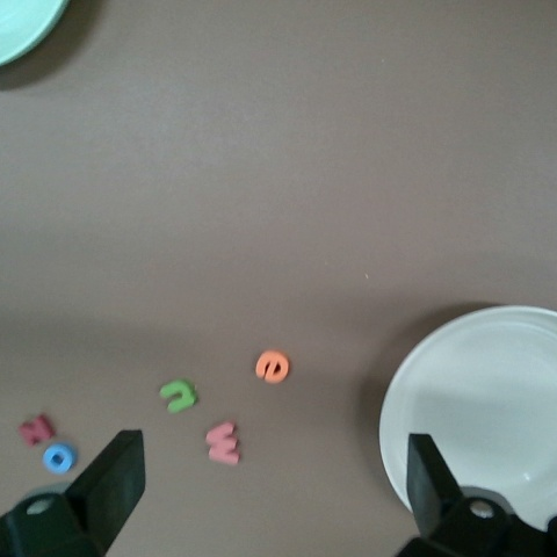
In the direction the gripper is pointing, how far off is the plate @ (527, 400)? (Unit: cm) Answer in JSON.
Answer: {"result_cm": 18.8}
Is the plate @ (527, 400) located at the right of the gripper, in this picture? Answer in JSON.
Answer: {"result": true}
